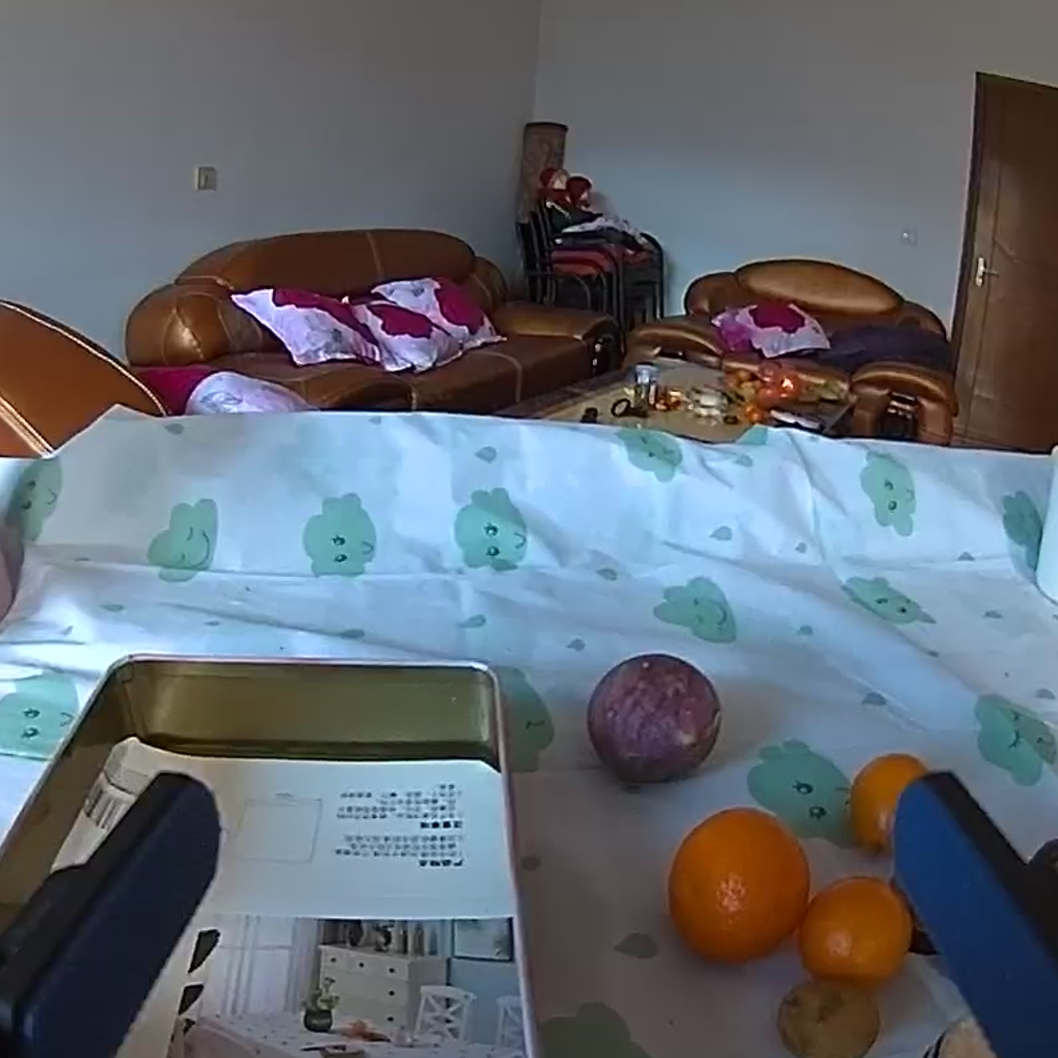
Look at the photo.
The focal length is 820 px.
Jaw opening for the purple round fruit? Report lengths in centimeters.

5.0 centimeters or so.

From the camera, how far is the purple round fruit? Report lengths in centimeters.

29.2 centimeters or so.

